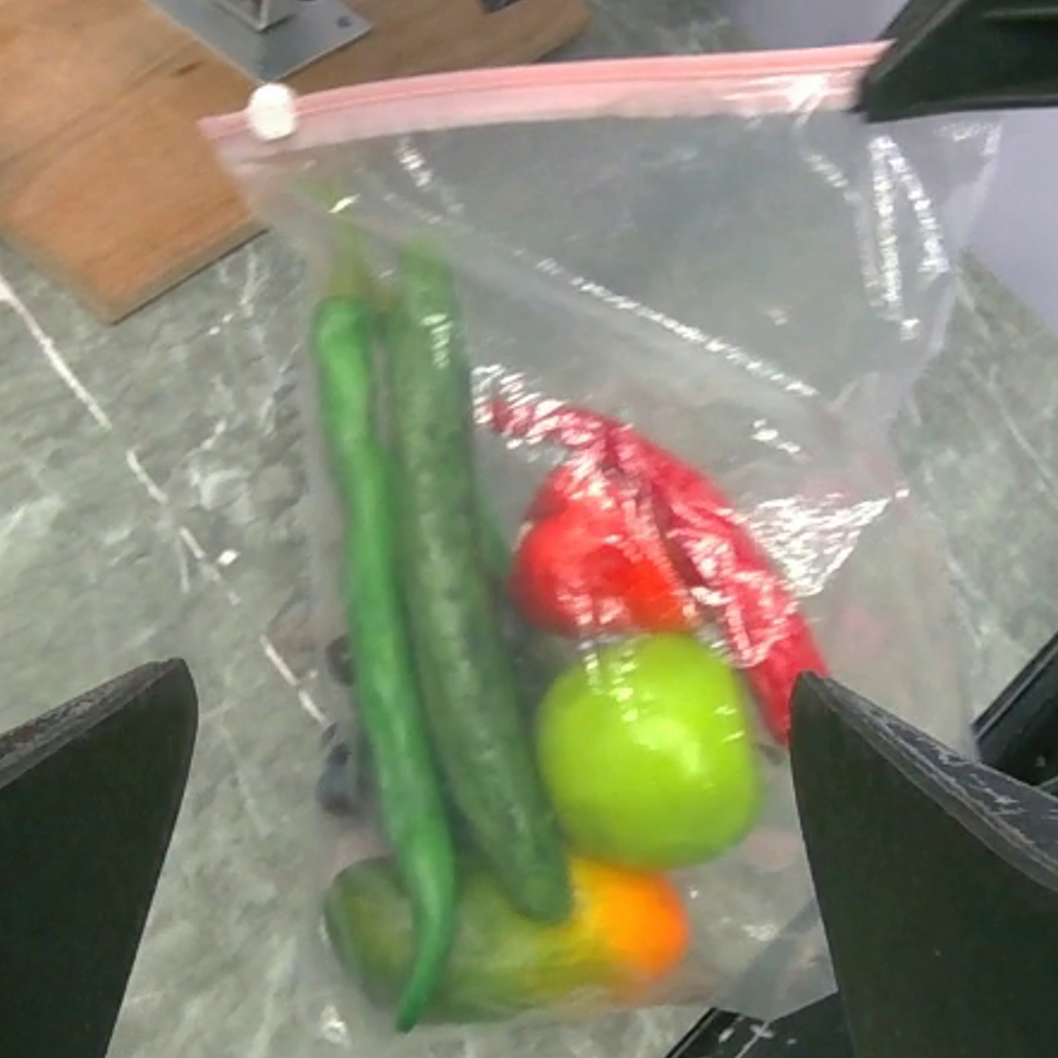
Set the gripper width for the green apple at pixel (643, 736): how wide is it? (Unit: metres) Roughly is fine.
Maybe 0.07 metres.
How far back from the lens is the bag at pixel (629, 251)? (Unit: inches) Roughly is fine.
12 inches from the camera.
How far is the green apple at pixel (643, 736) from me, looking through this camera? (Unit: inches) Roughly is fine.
That's 12 inches.
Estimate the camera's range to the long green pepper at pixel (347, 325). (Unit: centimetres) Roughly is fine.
The camera is 33 centimetres from the long green pepper at pixel (347, 325).
